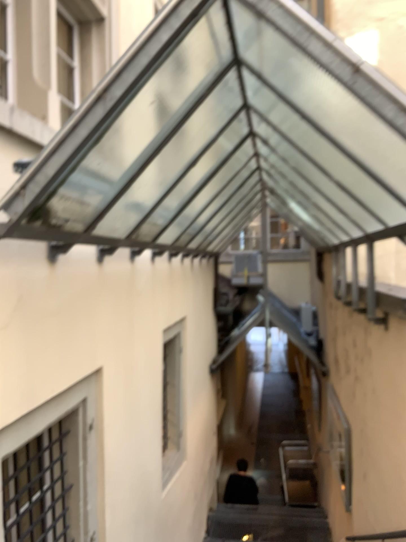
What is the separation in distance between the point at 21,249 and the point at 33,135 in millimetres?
484

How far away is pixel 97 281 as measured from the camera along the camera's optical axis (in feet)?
9.11

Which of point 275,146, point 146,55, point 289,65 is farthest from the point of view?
point 275,146

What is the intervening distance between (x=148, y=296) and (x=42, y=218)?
85.5 inches

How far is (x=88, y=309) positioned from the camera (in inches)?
104

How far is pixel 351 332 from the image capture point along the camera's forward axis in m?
4.34

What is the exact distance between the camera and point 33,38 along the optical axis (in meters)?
2.33

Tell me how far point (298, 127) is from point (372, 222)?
3.11 feet

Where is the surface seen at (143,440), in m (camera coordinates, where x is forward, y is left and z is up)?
(3.74, 0.49, -1.40)

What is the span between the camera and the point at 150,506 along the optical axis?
12.8 ft

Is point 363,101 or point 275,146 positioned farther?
point 275,146

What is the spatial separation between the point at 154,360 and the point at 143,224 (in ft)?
5.24

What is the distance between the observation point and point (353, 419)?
14.3ft

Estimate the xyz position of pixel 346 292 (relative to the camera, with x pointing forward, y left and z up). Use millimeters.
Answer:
(4293, -1343, -214)

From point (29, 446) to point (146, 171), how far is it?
1472mm

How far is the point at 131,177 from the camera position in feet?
7.15

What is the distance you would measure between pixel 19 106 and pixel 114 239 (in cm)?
85

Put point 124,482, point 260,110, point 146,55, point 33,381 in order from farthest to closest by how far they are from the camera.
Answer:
point 124,482, point 260,110, point 33,381, point 146,55

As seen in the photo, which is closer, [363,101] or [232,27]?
[363,101]

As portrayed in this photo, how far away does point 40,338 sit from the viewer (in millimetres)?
2104

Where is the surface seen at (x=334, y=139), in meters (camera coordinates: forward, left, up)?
(1.95, -0.56, 0.55)

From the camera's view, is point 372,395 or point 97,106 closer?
point 97,106

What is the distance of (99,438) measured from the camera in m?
2.87
